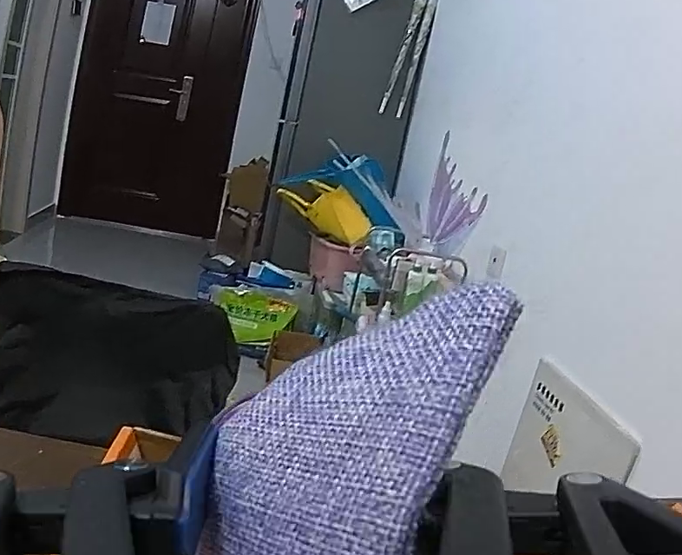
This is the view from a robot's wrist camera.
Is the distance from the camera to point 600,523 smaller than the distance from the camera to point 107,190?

yep

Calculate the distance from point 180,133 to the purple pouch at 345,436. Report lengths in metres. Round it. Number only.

4.4

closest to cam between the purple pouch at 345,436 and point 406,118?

purple pouch at 345,436

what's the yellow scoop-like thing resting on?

a pink bucket

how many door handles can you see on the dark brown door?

There is one door handle.

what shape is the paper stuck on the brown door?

The paper is rectangular.

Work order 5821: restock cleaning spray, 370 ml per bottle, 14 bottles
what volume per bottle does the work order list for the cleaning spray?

The work order lists 370 ml per bottle.

